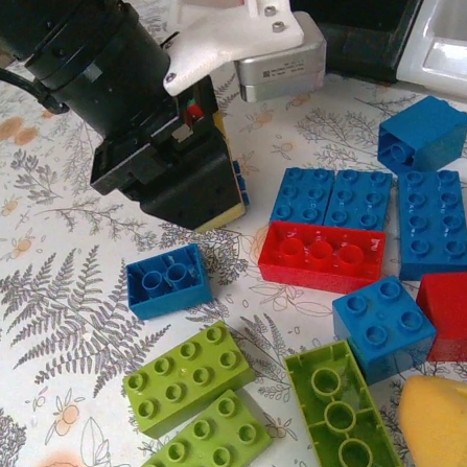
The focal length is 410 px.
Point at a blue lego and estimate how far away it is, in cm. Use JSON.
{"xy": [391, 335], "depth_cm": 17.3}
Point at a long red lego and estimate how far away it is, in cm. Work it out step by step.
Location: (319, 257)
Endpoints: (261, 251), (382, 264)
Span in pixels = √((382 − 261)² + (264 − 251)²) = 122 px
Physical span ≈ 6.4 cm
Distance from the camera = focal length × physical span ÷ span in pixels = 410 × 6.4 ÷ 122 = 21.5 cm
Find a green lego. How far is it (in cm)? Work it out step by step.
Location: (358, 459)
Endpoints: (311, 436), (378, 413)
Span in pixels = √((378 − 311)² + (436 − 413)²) = 71 px
Physical span ≈ 3.1 cm
Distance from the camera = focal length × physical span ÷ span in pixels = 410 × 3.1 ÷ 71 = 17.9 cm
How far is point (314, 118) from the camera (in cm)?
31.8
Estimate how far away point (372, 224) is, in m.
0.223
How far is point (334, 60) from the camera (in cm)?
30.7
